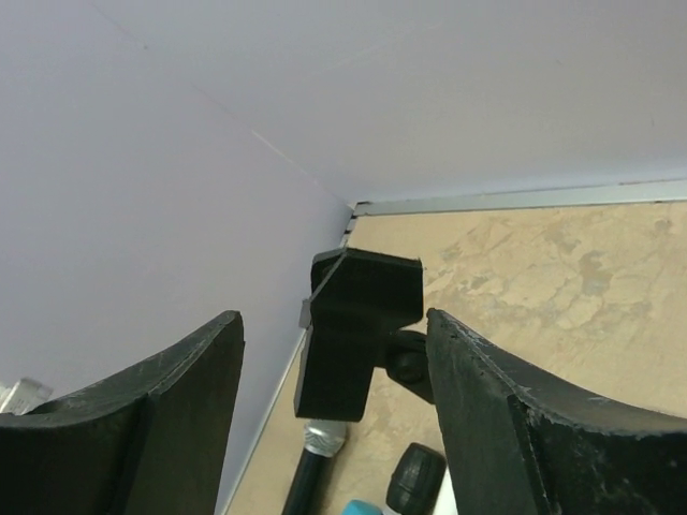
Input: How far is the spot at (177, 177) from where the picture was taken? Give it in cm.
Output: 65.9 cm
Input: How far is the spot at (190, 99) from where the picture was taken? Give it in cm.
Output: 66.4 cm
Input: How far is the spot at (417, 335) from where the picture was taken? Give it in cm.
Output: 18.3 cm
Input: How far is the spot at (498, 476) from where the picture was taken? Give it in cm.
Output: 8.6 cm
Input: How far is the spot at (261, 282) from where the picture was taken? Give it in cm.
Output: 74.2 cm
Input: How far is the spot at (557, 54) from where the picture was taken? Give it in cm.
Output: 36.7 cm
Input: depth from camera for the spot at (480, 383)
Give it in cm.
Output: 9.5 cm
